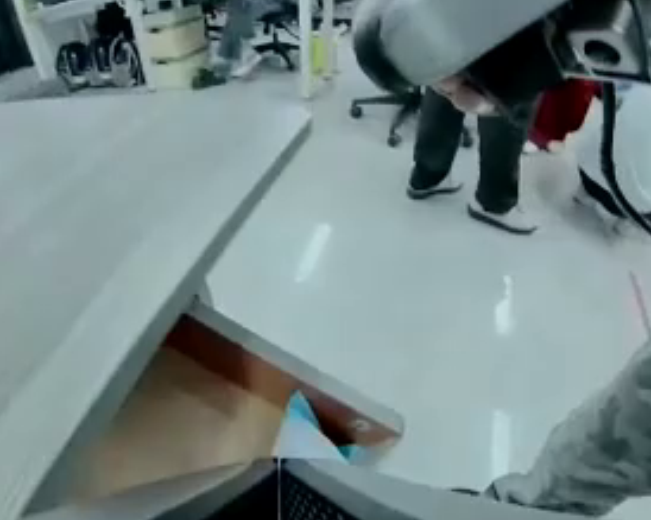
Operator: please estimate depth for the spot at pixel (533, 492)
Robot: About 0.387 m
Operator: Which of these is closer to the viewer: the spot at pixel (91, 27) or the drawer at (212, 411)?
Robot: The drawer at (212, 411)
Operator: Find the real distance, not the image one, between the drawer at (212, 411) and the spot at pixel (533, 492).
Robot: About 0.440 m
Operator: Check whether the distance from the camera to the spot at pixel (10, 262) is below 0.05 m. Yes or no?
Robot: No
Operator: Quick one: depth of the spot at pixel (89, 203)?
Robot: About 0.131 m
